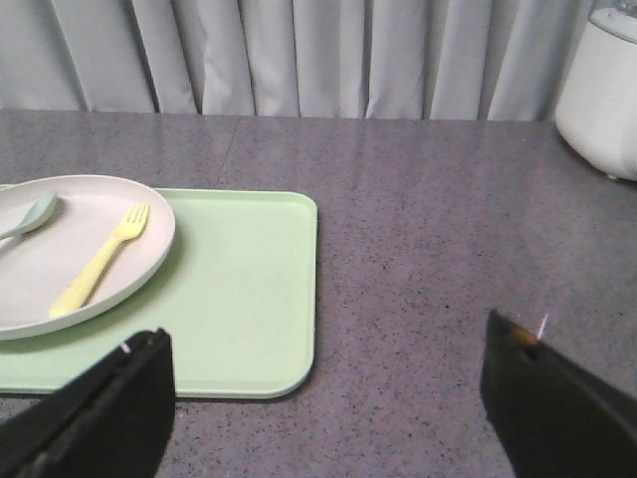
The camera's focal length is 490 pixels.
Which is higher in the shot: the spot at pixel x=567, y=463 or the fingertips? the fingertips
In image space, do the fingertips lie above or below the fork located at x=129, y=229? below
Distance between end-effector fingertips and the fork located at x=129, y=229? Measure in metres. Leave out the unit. 0.434
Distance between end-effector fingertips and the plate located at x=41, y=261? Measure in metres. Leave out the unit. 0.432
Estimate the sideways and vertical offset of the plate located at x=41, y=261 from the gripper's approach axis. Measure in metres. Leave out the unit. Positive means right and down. -0.262, 0.121
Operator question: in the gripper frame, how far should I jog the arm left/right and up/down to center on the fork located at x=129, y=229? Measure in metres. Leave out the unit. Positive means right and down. -0.196, 0.108
